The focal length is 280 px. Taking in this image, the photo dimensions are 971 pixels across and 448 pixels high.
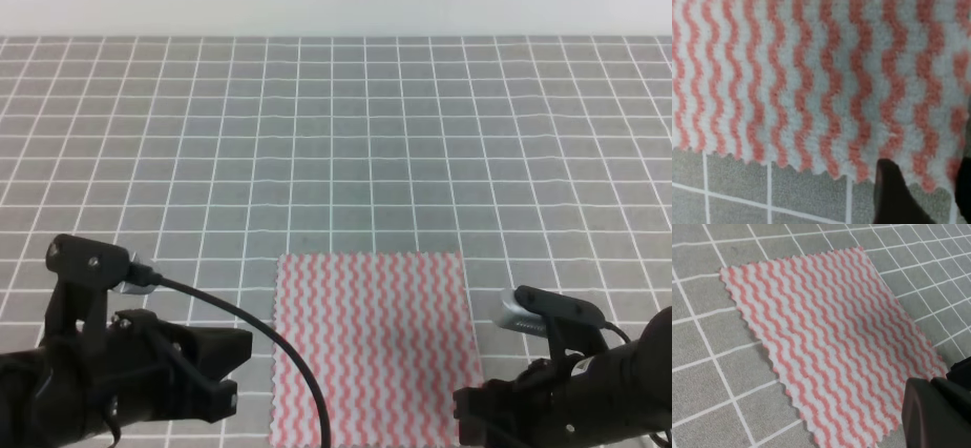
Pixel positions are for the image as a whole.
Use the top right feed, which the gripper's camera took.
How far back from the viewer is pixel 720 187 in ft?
0.595

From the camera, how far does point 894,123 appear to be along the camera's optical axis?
129mm

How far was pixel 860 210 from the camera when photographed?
14.5 centimetres

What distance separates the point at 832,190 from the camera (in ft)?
0.491

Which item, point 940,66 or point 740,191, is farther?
point 740,191

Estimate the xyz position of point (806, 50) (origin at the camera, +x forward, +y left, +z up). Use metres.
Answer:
(0.139, 0.005, 0.034)

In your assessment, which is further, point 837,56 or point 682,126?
point 682,126

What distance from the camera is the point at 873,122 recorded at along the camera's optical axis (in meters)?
0.133

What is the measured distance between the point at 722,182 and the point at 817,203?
0.065 m

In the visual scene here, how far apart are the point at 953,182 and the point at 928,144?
19 millimetres

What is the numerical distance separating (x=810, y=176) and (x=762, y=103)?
0.156ft

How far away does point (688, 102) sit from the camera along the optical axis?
176 mm

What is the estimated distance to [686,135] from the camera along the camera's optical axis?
7.17 inches

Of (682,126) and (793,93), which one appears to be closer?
(793,93)

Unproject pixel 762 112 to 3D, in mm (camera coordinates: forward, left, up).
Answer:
(156, 30, 4)

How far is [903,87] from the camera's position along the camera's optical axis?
125 millimetres

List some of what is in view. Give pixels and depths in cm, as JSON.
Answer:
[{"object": "pink towel", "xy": [802, 83], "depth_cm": 14.3}]

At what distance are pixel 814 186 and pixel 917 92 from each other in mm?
72
